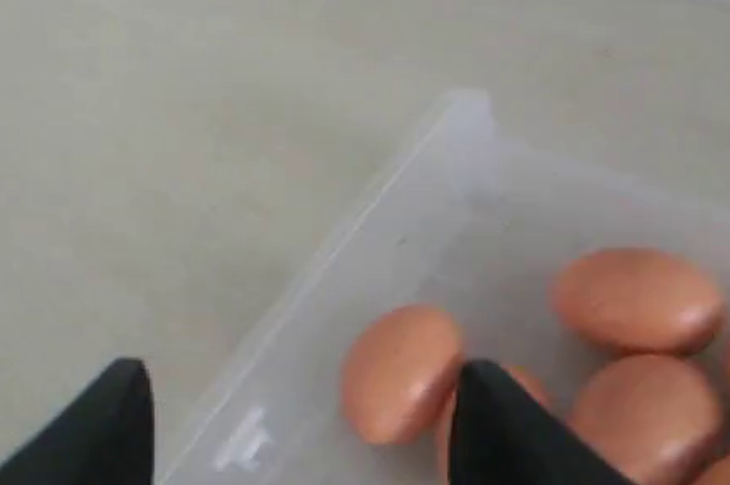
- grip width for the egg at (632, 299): 3.7 cm
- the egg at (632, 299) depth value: 29.3 cm
